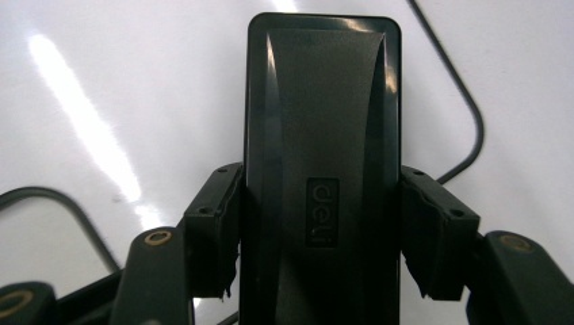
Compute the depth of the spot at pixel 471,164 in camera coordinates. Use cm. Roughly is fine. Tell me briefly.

Estimated at 13 centimetres.

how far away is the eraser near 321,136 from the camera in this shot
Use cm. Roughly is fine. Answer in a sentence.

It's 8 centimetres away.

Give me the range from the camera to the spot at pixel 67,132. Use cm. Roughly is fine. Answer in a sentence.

It's about 11 centimetres away.

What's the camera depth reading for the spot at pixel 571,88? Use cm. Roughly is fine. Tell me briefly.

Maybe 14 centimetres.

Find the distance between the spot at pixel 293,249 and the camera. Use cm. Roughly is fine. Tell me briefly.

Around 8 centimetres.

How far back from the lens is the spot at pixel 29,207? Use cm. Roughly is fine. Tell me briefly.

11 centimetres or so.

